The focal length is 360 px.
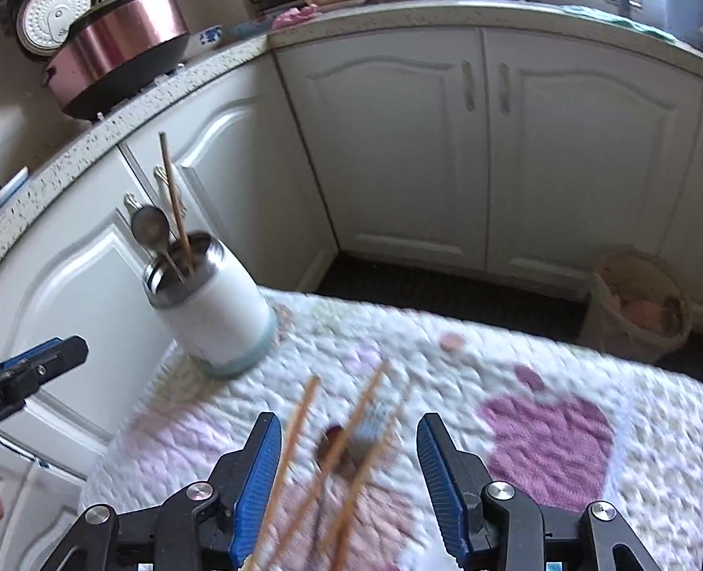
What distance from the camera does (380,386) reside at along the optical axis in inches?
12.24

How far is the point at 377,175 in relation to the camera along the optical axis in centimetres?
88.5

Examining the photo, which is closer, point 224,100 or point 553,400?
point 553,400

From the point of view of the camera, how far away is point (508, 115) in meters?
0.619

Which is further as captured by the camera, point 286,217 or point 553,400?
point 286,217

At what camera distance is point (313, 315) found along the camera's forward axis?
1.260 feet

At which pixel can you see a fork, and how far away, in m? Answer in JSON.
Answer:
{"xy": [372, 419], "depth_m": 0.290}

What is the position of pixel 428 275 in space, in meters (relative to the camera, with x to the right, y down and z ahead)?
(0.231, -0.034, 1.072)

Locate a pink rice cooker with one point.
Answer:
(120, 48)

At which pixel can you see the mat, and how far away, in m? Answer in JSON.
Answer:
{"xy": [543, 396], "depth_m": 0.264}

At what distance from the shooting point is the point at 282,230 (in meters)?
0.873

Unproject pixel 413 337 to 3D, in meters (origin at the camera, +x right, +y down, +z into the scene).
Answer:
(0.059, 0.048, 0.333)

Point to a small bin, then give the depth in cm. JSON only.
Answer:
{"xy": [641, 309], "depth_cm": 62.9}

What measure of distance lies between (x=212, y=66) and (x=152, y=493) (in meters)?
0.676

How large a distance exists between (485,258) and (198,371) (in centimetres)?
80.1

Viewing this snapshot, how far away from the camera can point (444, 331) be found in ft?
1.086

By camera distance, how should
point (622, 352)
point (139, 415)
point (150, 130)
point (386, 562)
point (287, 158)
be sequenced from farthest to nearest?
point (287, 158), point (622, 352), point (150, 130), point (139, 415), point (386, 562)

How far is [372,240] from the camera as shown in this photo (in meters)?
1.074

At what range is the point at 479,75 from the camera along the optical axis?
1.907 ft

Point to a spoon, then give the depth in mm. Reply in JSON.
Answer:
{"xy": [331, 436], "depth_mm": 274}

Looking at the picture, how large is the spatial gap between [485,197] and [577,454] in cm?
67.9

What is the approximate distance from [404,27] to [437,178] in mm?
372
